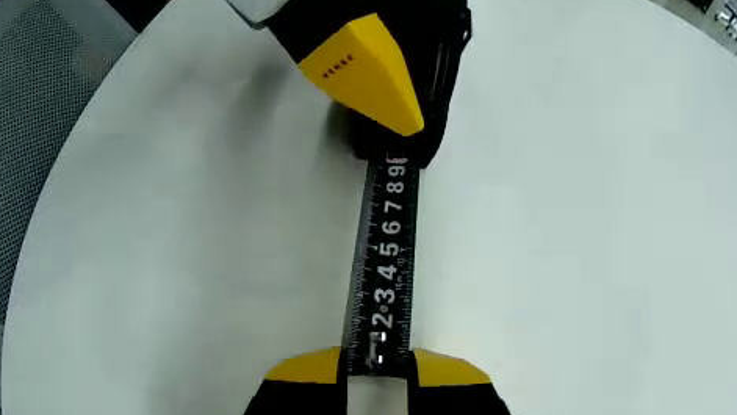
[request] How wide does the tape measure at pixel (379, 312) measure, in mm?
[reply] about 24 mm
